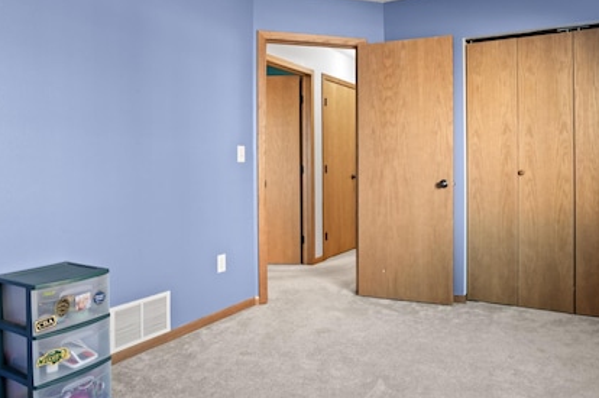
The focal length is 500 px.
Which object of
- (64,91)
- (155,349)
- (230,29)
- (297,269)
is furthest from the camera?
(297,269)

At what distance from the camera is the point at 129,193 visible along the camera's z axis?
2697mm

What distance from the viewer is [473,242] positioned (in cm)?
358

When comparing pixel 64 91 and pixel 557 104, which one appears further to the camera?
pixel 557 104

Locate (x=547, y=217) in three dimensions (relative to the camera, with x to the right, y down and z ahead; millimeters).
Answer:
(1711, 129, 3285)

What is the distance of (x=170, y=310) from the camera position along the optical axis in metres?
2.95

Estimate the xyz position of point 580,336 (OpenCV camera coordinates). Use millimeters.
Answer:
(1652, 806, 2797)

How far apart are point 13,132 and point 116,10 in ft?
2.77

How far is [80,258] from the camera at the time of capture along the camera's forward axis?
245 cm

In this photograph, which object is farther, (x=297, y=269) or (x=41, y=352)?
(x=297, y=269)

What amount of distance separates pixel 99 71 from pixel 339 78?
11.5ft

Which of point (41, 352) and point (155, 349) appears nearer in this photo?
point (41, 352)

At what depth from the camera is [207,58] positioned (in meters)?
3.20

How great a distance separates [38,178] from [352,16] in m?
2.54

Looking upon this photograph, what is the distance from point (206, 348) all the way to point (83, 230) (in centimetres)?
92

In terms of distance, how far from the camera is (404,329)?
9.93 ft

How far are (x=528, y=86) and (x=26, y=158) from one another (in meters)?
3.03

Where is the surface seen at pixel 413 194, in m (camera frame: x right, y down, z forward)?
(0.85, -0.03, 3.63)

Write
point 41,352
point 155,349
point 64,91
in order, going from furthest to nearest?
1. point 155,349
2. point 64,91
3. point 41,352

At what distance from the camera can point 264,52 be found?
144 inches

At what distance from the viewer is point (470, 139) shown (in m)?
3.54

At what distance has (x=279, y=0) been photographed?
3.63m

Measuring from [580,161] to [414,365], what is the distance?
5.96 feet
